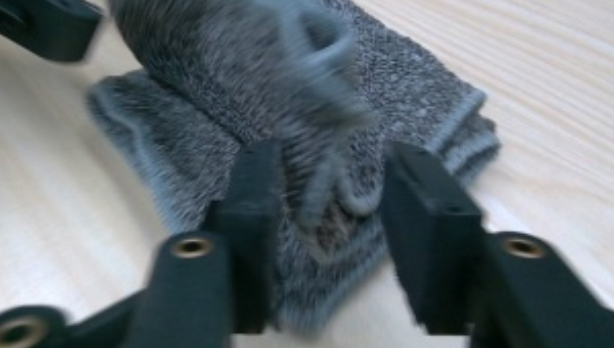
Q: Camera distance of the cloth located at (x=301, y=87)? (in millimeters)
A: 117 mm
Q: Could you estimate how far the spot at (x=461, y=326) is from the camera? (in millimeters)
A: 81 mm
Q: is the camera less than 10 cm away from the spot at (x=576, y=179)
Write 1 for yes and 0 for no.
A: 0
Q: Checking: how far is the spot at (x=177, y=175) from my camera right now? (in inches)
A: 6.5 in
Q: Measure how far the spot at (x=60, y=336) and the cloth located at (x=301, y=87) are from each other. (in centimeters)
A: 8.0 cm
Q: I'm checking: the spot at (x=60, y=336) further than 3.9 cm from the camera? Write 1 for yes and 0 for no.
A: 1
